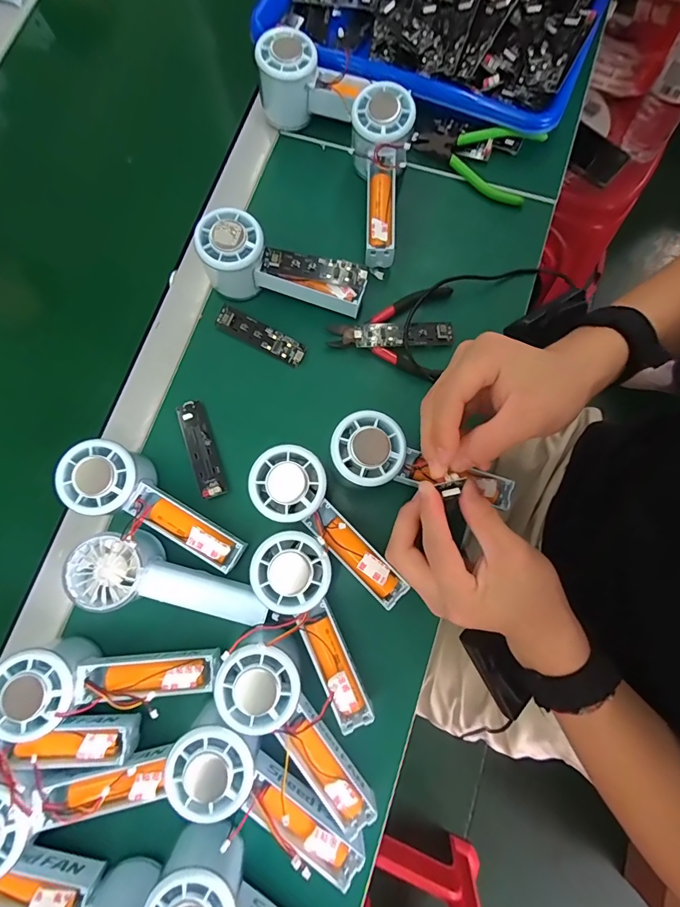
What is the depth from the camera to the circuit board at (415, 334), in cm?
38.3
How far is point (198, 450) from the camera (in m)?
0.37
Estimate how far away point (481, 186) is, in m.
0.41
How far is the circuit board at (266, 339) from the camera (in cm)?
39.0
